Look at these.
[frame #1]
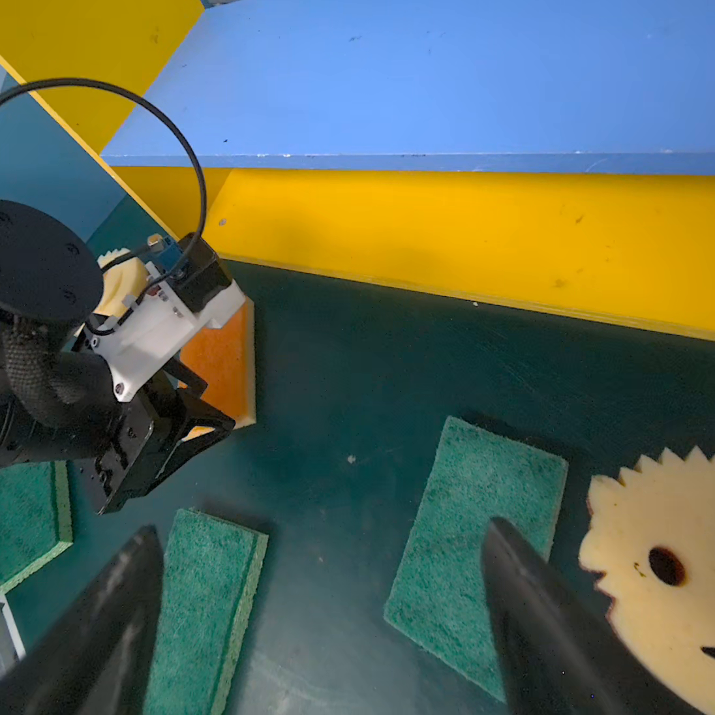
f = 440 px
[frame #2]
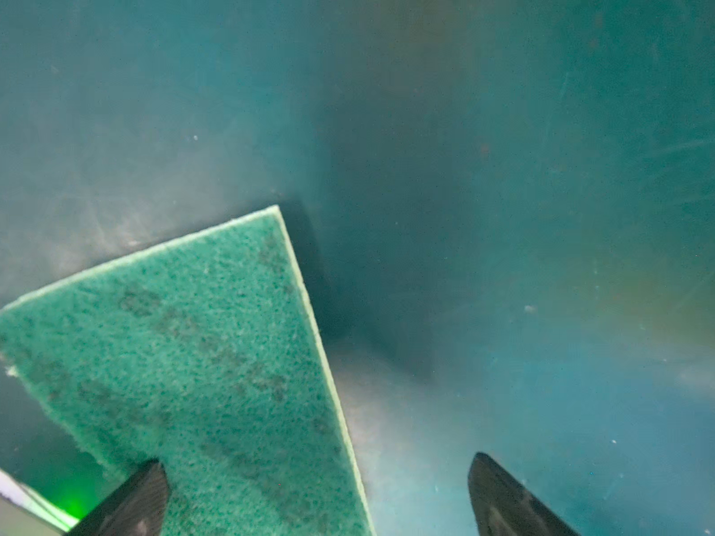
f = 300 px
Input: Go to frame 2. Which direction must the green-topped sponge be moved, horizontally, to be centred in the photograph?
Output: right
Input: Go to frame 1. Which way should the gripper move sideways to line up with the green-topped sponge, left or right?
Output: right
